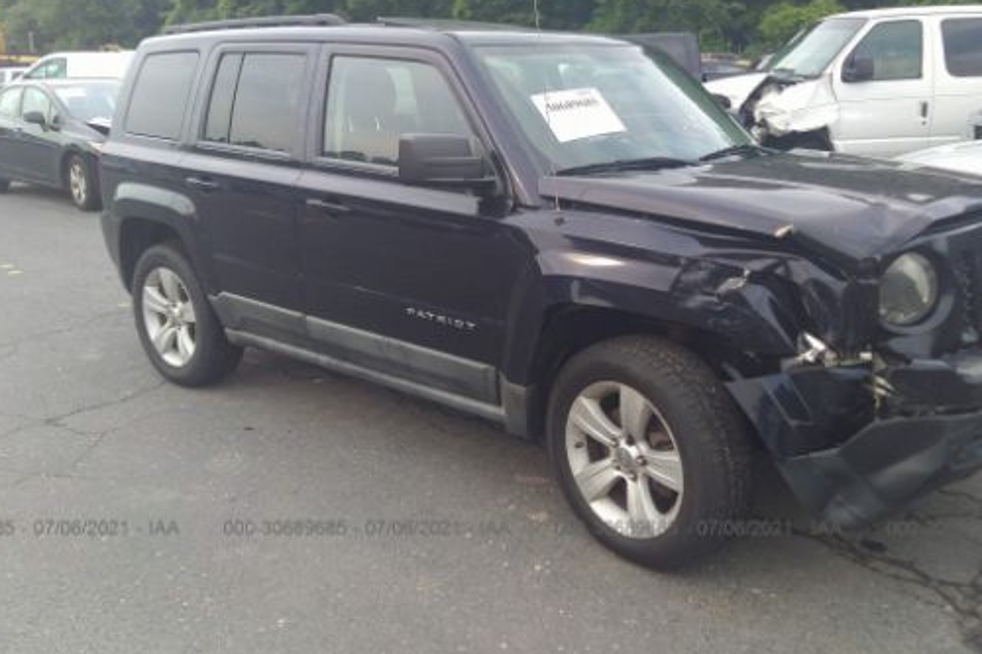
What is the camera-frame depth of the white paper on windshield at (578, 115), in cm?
382.0
